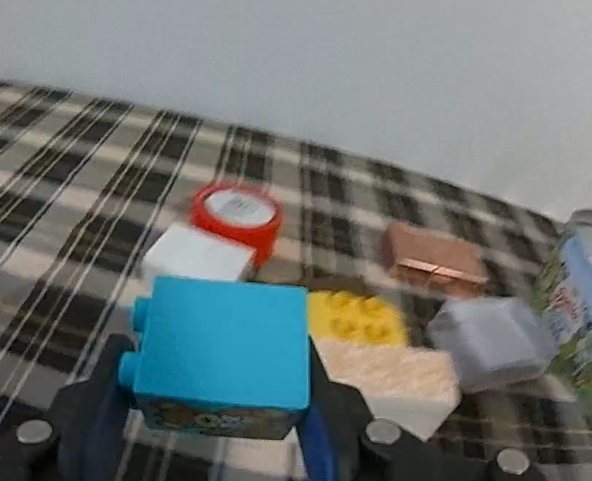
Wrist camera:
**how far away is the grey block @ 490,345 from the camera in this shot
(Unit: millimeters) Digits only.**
206

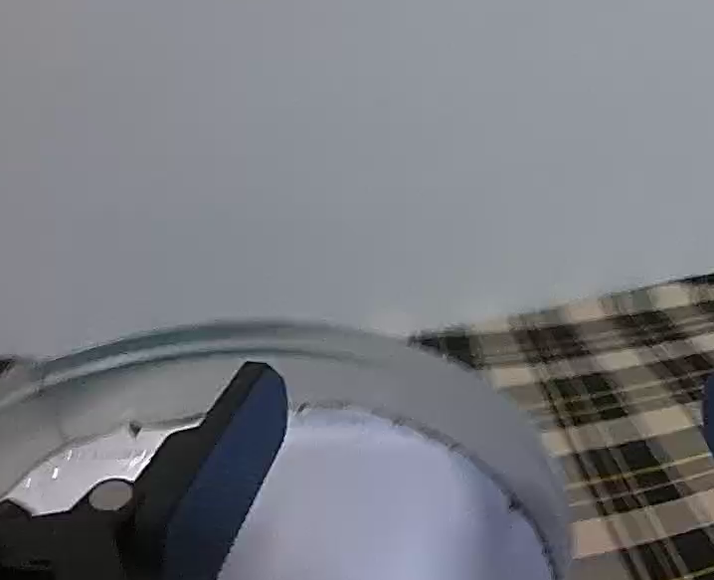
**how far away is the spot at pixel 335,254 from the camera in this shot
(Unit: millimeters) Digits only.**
402

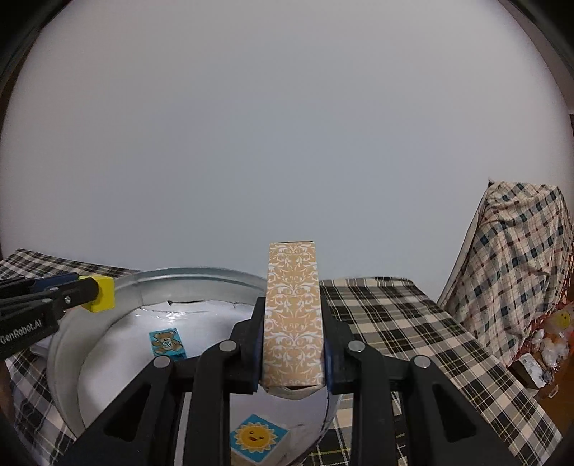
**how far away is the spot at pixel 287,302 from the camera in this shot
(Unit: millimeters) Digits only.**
101

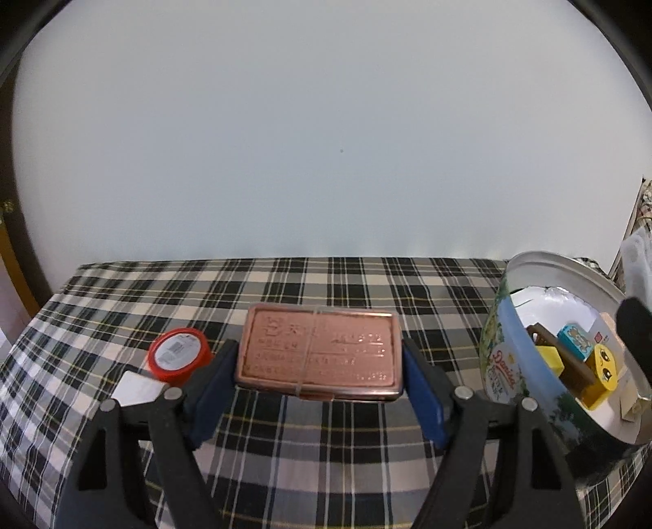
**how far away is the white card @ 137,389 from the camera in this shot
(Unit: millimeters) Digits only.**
132

